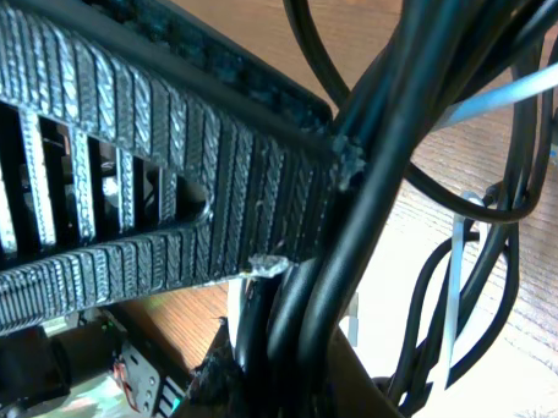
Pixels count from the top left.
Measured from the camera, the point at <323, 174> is 1.9 inches away.
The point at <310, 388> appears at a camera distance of 2.7 inches.
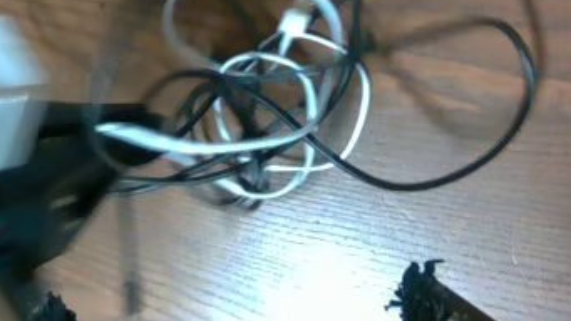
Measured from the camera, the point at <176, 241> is 15.4 inches away.
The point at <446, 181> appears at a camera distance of 12.7 inches.
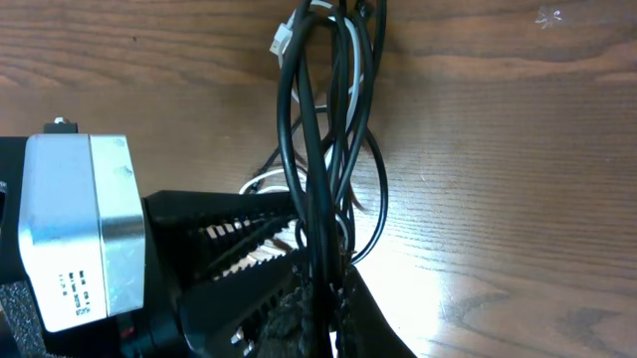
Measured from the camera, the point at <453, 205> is 10.9 inches away.
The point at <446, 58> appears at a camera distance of 9.8 inches.
